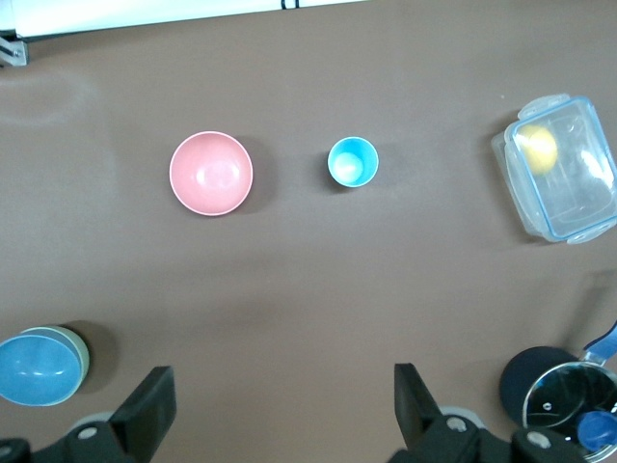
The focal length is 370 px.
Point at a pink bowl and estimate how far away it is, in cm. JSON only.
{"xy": [210, 168], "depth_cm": 64.0}
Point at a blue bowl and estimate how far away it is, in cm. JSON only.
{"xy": [40, 367], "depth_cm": 63.9}
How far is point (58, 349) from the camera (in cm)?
63.8
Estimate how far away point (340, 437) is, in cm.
68.1
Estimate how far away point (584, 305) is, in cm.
66.3
